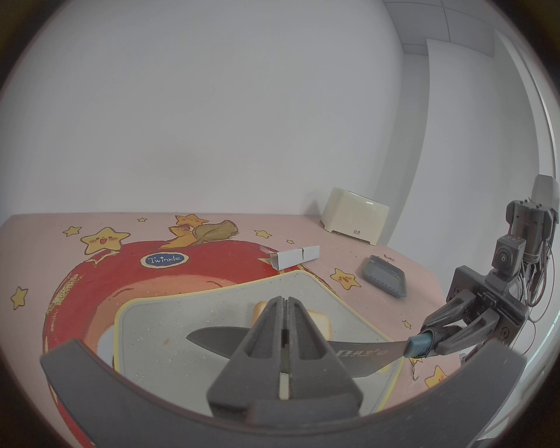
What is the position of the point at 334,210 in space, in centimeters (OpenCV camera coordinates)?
(19.2, -4.4, 51.1)

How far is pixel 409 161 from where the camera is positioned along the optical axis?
3.085 ft

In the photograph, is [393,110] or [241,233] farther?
[393,110]

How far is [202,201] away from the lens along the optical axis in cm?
34.7

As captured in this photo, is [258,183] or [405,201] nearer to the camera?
[258,183]

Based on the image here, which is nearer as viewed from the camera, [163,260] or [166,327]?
[166,327]

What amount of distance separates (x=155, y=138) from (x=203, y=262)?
0.27m

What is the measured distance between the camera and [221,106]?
0.28m

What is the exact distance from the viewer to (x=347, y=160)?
69.3cm

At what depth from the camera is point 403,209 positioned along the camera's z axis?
0.99m

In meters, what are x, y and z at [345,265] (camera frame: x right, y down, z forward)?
(0.146, 0.094, 0.310)

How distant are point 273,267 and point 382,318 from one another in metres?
0.19

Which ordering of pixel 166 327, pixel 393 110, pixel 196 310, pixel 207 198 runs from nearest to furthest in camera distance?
pixel 166 327 < pixel 196 310 < pixel 207 198 < pixel 393 110

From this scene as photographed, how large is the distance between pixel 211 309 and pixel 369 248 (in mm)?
511

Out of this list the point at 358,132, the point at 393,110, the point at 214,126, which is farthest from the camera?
the point at 393,110

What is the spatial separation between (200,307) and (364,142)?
3.281ft

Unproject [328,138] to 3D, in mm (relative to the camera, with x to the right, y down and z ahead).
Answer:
(200, -344, 551)

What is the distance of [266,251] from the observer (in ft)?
0.91

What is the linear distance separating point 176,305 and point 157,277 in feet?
0.17

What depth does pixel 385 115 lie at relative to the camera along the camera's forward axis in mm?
811

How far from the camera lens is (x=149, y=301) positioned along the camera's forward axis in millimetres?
110

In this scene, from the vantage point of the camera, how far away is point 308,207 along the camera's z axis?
25.26 inches

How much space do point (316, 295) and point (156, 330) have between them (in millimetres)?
190
